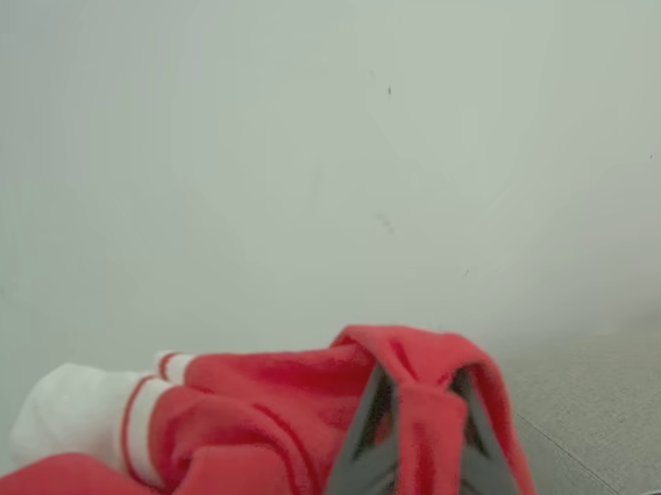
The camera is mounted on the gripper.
Prompt: From this vantage point, how far off is point (291, 103)? Answer in a sentence.
Response: Looking through the camera, point (291, 103) is about 25.9 inches away.

Prompt: how far away is point (653, 165) from the camera in this shot
Answer in a sentence.
Response: In camera coordinates, point (653, 165) has a depth of 38.6 inches.

Prompt: Tell me how far into the scene point (37, 33) sits, measured from the camera. Answer in a sentence.
Response: Along the camera's viewing axis, point (37, 33) is 21.3 inches out.

Prompt: How far back from the lens is point (288, 184)? Answer in a sentence.
Response: In camera coordinates, point (288, 184) has a depth of 26.9 inches.

Prompt: What's the difference between how far point (585, 307) is and how far point (51, 306) is from the camera? Answer in a sentence.
Response: How much farther point (585, 307) is than point (51, 306) from the camera: 16.4 inches.

